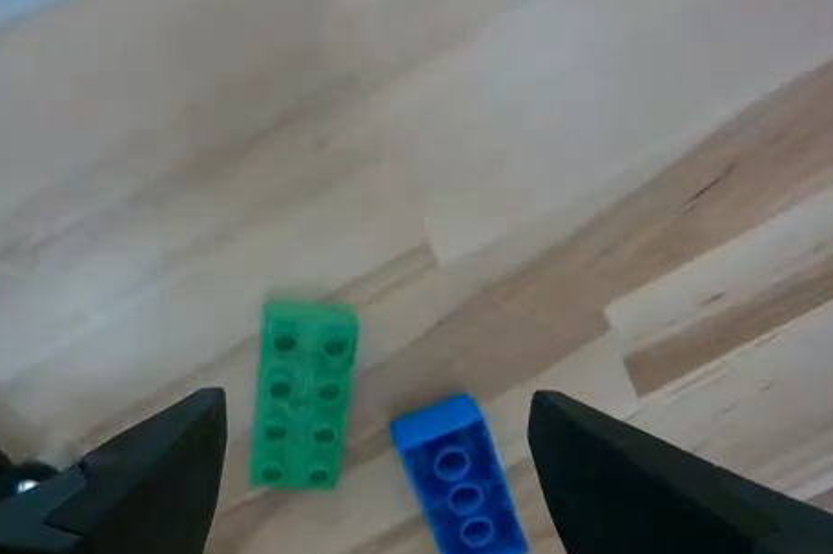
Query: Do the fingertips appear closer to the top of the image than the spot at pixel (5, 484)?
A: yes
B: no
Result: A: yes
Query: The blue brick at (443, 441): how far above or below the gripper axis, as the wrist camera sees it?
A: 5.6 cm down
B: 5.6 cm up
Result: A: 5.6 cm down
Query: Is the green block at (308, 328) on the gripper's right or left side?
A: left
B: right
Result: A: left
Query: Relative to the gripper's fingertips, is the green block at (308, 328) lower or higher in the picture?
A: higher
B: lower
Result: A: higher
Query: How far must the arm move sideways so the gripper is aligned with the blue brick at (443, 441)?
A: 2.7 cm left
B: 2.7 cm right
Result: B: 2.7 cm right
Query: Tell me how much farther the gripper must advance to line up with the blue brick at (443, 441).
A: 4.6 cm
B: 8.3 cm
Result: B: 8.3 cm
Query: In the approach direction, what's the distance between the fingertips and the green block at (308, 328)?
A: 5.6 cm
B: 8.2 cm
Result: B: 8.2 cm
